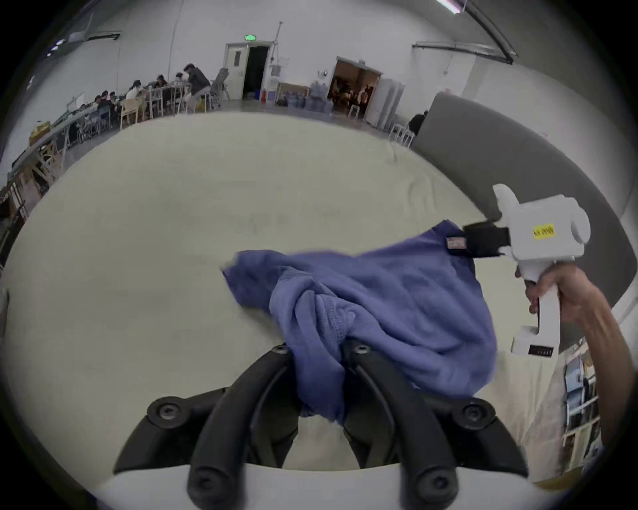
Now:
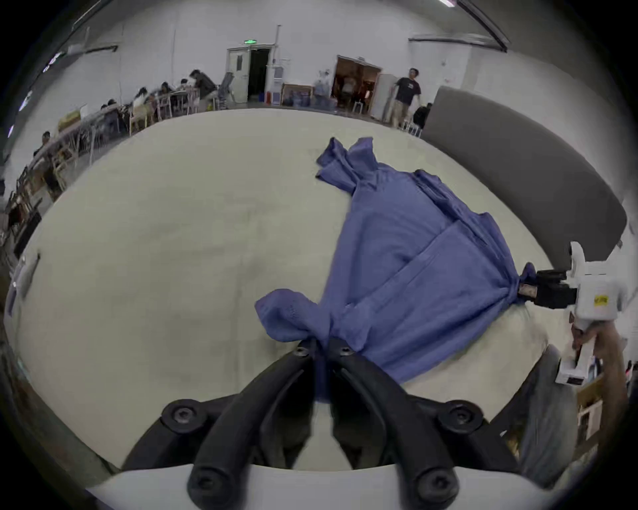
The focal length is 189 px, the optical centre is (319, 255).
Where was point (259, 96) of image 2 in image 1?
[254, 94]
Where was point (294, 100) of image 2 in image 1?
[289, 101]
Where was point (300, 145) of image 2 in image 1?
[226, 175]
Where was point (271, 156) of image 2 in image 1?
[177, 202]
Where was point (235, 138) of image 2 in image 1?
[163, 166]
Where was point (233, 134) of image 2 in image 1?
[166, 158]
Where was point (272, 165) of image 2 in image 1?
[167, 222]
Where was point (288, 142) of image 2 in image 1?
[215, 170]
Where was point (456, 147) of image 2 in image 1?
[451, 162]
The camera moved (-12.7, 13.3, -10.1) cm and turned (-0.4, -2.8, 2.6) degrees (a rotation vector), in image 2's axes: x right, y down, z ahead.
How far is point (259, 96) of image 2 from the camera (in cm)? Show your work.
In image 1: (254, 94)
Lens distortion: too large to triangulate
Estimated depth ≈ 477.6 cm
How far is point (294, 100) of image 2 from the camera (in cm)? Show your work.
In image 1: (289, 101)
Lens distortion: too large to triangulate
Estimated depth ≈ 442.1 cm
